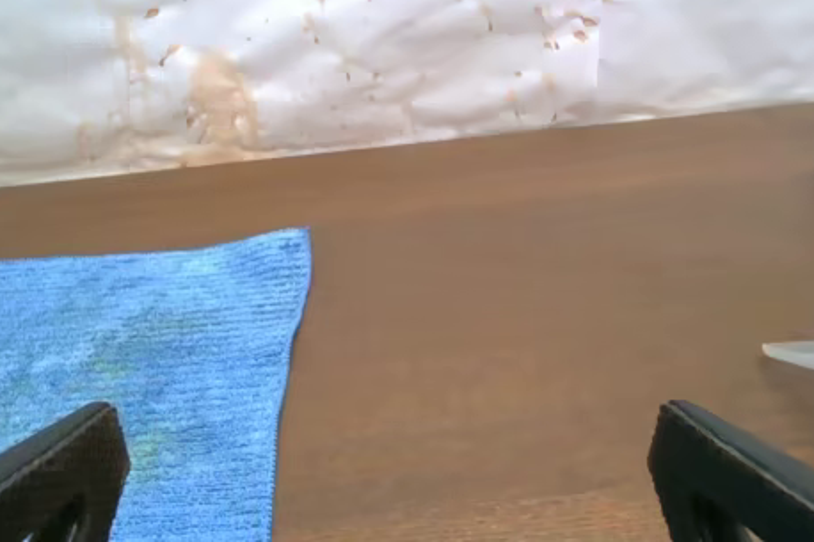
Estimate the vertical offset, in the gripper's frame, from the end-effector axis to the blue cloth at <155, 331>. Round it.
16 cm down
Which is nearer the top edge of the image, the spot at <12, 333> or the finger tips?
the spot at <12, 333>
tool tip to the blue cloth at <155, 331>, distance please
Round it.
about 32 cm
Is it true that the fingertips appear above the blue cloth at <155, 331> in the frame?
no
